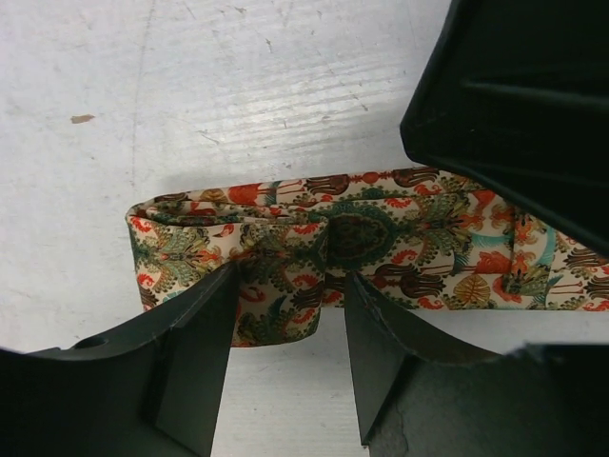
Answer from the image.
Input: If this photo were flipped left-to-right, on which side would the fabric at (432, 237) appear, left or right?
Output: Left.
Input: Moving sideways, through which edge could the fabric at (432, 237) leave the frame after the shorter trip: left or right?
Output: Right.
